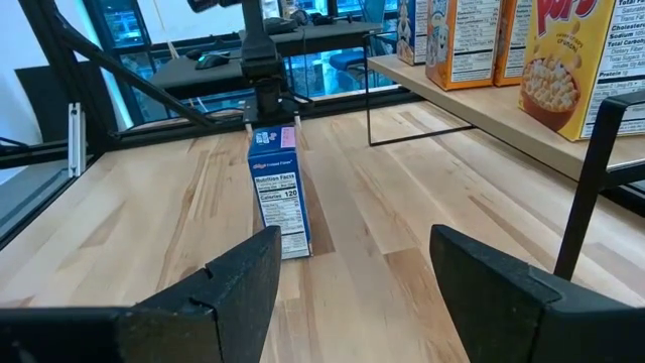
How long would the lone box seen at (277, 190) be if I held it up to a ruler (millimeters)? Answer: 136 mm
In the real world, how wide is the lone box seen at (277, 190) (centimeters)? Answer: 4.2 cm
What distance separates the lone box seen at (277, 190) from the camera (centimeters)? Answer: 29.6 cm
